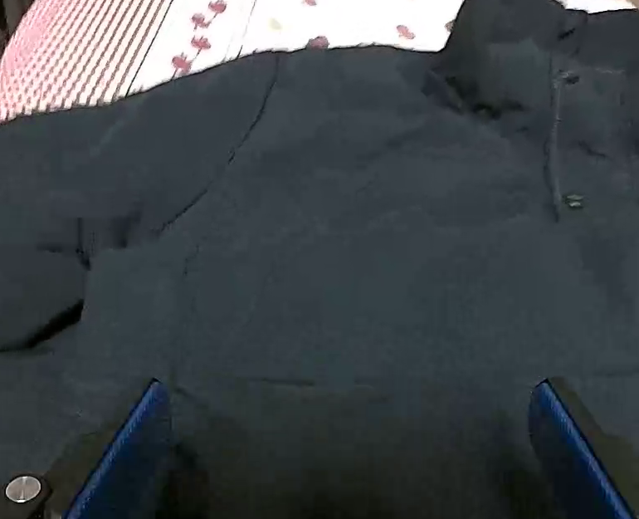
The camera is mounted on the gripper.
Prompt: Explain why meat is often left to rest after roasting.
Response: Resting helps the meat hold on to its juices when it is sliced.

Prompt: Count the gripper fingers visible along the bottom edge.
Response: There are two gripper fingers.

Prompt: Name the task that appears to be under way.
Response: Handling or folding a garment

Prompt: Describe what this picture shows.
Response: A dark garment with a buttoned placket lies spread over a white and pink patterned fabric, with two blue-edged gripper fingers in the foreground.

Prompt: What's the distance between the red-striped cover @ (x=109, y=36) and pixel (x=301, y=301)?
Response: 0.316 metres.

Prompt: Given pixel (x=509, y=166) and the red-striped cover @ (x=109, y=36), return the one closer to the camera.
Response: Pixel (x=509, y=166).

